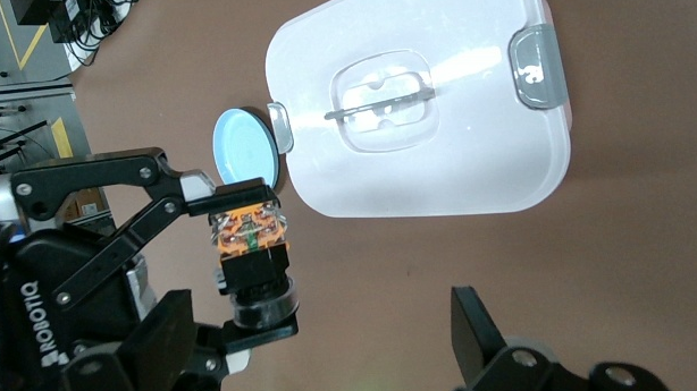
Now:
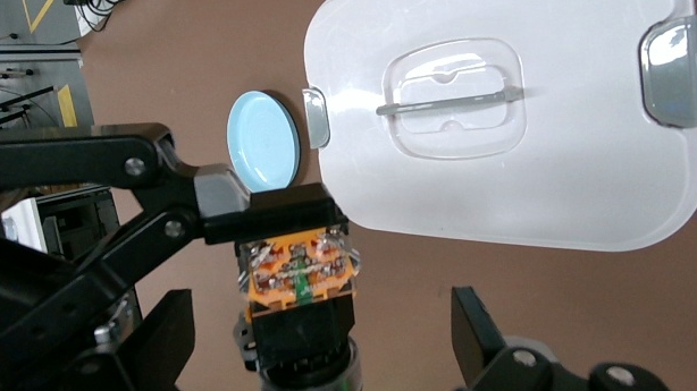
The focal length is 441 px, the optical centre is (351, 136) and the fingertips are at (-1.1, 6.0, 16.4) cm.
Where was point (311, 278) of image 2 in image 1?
[256, 235]
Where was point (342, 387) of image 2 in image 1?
[283, 302]
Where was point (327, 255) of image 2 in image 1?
[265, 220]
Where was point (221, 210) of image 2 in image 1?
[198, 196]
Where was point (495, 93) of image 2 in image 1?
[411, 94]
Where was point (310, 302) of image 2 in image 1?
[256, 250]
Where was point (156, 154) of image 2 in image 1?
[156, 165]
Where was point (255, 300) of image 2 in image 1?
[223, 251]
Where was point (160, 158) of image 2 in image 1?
[159, 167]
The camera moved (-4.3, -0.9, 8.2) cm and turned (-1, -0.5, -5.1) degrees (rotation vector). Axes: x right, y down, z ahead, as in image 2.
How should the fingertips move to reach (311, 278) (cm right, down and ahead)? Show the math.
In image 1: (256, 235)
Lens distortion: small
Corrected for the turn = (256, 235) rotated by (1, 0.5, 5.1) degrees = (252, 218)
Disparity in y = 218 - 278 = -60 px
Pixels from centre = 218 - 136 = 82 px
Depth = (focal length * move down - pixels from centre * move ahead) / disparity = (441 * (-0.9) - 82 * 8.2) / (-60) = (-396.9 - 672.4) / (-60) = -1069.3 / (-60) = 17.8 cm
Right of the camera = (x - centre x) * depth / focal length = (311 - 351) * 17.8 / 441 = -1.6 cm
Down from the camera = (y - centre y) * depth / focal length = (278 - 136) * 17.8 / 441 = 5.7 cm
From the fingertips = (right, down, depth) - fingertips = (-1.6, 5.7, 17.8) - (-1.1, 6.0, 16.4) = (-0.5, -0.3, 1.4) cm
Is that point where the fingertips would close? maybe
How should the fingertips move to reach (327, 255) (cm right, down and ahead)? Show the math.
In image 1: (265, 220)
Lens distortion: small
Corrected for the turn = (265, 220) rotated by (1, 0.5, 5.1) degrees = (262, 204)
Disparity in x = 262 - 327 = -65 px
Pixels from centre = 262 - 351 = -89 px
Depth = (focal length * move right - pixels from centre * move ahead) / disparity = (441 * (-4.3) - (-89) * 8.2) / (-65) = (-1896.3 - (-729.8)) / (-65) = -1166.5 / (-65) = 17.9 cm
Right of the camera = (x - centre x) * depth / focal length = (327 - 351) * 17.9 / 441 = -1.0 cm
Down from the camera = (y - centre y) * depth / focal length = (255 - 136) * 17.9 / 441 = 4.8 cm
From the fingertips = (right, down, depth) - fingertips = (-1.0, 4.8, 17.9) - (-1.1, 6.0, 16.4) = (0.1, -1.2, 1.5) cm
Is that point where the fingertips would close? no
